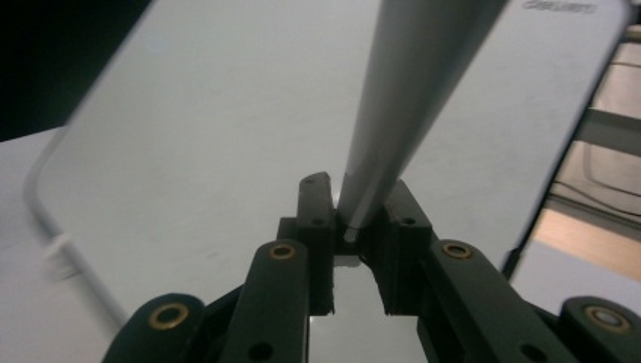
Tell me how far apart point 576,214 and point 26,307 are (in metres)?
1.827

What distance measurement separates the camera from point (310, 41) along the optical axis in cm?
23.0

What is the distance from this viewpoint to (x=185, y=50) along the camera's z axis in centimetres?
29.3

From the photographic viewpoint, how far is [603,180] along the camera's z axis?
1.573 metres

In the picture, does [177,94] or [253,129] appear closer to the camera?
[253,129]

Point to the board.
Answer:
(188,114)

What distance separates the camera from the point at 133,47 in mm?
335

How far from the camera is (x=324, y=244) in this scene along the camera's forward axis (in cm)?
7.7

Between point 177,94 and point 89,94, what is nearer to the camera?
point 177,94

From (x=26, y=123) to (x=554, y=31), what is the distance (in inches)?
25.43

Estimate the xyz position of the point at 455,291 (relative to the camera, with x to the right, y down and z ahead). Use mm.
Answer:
(24, 20, 59)

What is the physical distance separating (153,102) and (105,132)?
0.193 feet

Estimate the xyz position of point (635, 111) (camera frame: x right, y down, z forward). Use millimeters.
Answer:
(1550, -343, 1605)

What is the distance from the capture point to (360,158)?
0.205ft

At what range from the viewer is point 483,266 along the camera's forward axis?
0.216 feet

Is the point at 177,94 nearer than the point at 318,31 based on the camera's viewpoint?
No

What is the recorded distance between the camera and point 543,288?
27.5cm

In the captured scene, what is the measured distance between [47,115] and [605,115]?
5.854 ft

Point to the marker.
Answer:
(408, 91)
